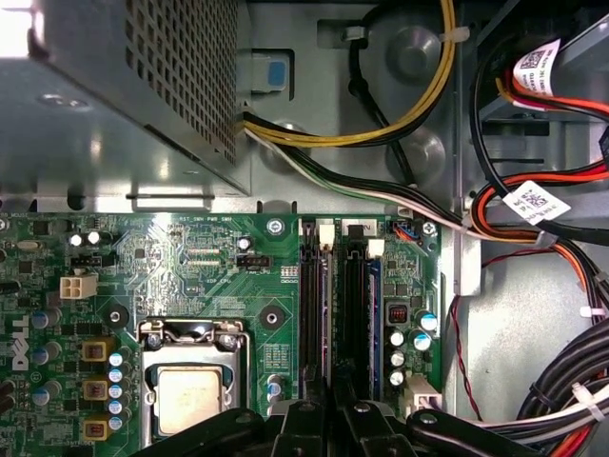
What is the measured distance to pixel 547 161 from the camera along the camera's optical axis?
0.183 m

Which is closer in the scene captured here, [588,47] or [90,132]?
[90,132]

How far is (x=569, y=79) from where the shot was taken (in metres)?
0.129

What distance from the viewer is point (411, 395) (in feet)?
0.522

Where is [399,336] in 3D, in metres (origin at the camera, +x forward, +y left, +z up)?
(0.168, -0.043, -0.046)

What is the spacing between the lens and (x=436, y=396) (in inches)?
6.13

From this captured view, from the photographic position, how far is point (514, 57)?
0.129 meters

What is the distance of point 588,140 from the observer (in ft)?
0.597

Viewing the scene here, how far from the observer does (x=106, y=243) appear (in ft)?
0.583

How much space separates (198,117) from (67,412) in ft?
0.542

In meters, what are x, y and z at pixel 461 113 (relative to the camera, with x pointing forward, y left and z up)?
(0.184, -0.077, 0.059)

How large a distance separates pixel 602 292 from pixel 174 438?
0.158 m

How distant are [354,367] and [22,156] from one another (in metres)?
0.139

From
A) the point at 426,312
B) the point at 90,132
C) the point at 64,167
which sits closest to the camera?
the point at 90,132

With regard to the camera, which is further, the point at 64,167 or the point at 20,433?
the point at 20,433

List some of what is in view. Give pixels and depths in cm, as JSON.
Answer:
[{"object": "processor socket", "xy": [190, 394], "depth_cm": 17.3}, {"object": "grey perforated power supply", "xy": [114, 94], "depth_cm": 5.4}]

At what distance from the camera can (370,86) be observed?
189 mm
